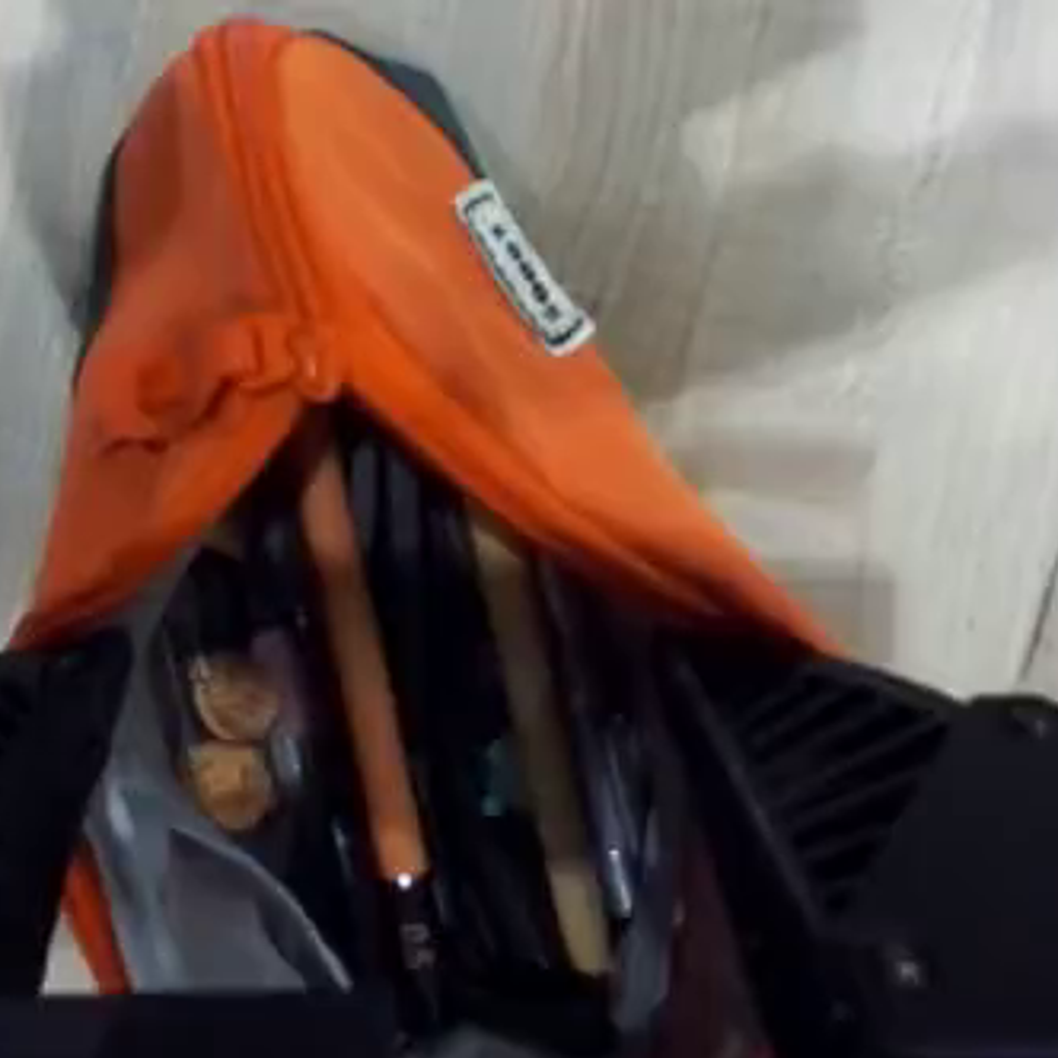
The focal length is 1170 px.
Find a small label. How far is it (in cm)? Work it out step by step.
Pixel: (533, 288)
Edges: (465, 193), (576, 345)
Span in the image = sqrt((576 - 465)**2 + (345 - 193)**2) = 188 px
Real span ~ 3.3 cm
Distance = focal length * real span / span in the image = 1170 * 3.3 / 188 = 20.5 cm
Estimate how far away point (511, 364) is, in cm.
19.4
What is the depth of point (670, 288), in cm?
26.2
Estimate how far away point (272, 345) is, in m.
0.185
